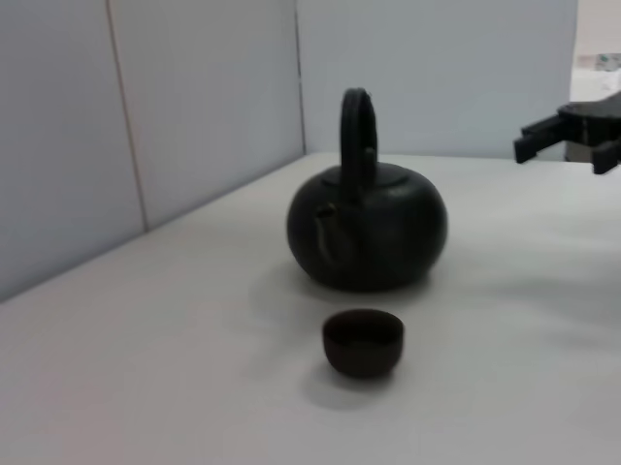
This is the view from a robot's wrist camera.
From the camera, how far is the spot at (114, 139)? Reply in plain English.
The depth of the spot at (114, 139) is 583 millimetres.
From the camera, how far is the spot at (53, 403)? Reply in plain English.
The depth of the spot at (53, 403) is 354 millimetres.
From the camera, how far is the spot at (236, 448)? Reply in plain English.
The depth of the spot at (236, 448) is 305 millimetres.
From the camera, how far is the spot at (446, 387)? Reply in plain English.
The depth of the spot at (446, 387) is 341 millimetres.
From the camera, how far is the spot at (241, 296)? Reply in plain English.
The depth of the spot at (241, 296) is 472 millimetres.
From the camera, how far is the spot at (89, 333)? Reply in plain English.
The depth of the spot at (89, 333) is 431 millimetres.
